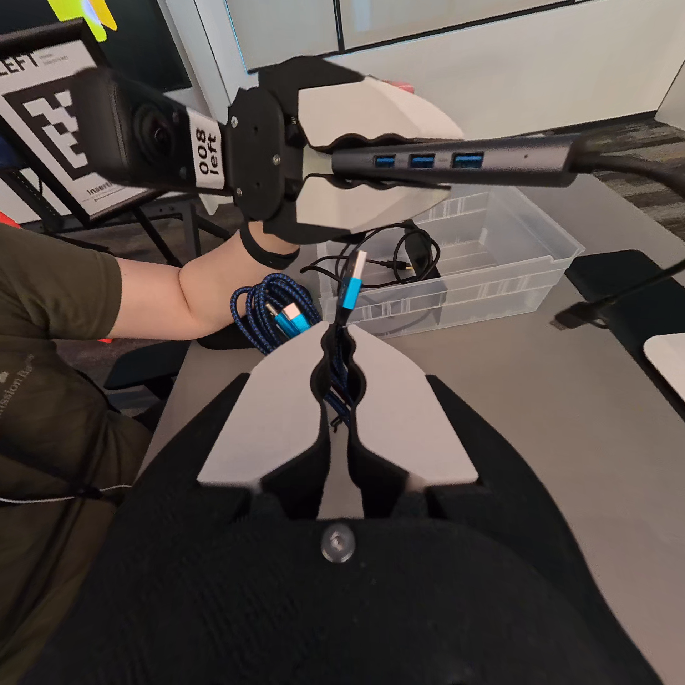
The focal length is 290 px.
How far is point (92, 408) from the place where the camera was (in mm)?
375

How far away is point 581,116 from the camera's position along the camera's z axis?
231.9 centimetres

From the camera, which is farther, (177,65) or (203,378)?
(177,65)

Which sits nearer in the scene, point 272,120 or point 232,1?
point 272,120

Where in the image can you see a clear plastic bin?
(519, 267)

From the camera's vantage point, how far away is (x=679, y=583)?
213mm

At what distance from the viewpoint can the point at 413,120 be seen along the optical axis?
0.133 m

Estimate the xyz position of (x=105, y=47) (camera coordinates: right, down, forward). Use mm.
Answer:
(-777, -969, 943)

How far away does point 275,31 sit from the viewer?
196.8 cm

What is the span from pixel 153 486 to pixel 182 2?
113.42 inches

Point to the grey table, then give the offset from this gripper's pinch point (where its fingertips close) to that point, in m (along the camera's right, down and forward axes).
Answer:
(519, 407), offset (0.193, 0.078, 0.167)

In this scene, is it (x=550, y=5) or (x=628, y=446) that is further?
(x=550, y=5)

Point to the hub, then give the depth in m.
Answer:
[477,161], 0.112 m

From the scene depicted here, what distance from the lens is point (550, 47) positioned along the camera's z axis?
2.022 metres

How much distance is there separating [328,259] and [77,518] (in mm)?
467

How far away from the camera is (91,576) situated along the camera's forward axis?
51 millimetres

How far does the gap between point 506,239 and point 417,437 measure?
45.5 cm

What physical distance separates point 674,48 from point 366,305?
353.2 centimetres

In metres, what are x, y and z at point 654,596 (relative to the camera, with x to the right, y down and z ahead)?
(0.229, 0.186, 0.211)

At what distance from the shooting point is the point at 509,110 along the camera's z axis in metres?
2.275

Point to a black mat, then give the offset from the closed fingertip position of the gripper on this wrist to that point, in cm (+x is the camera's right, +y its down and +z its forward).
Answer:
(614,273), offset (38.7, -9.2, 26.2)
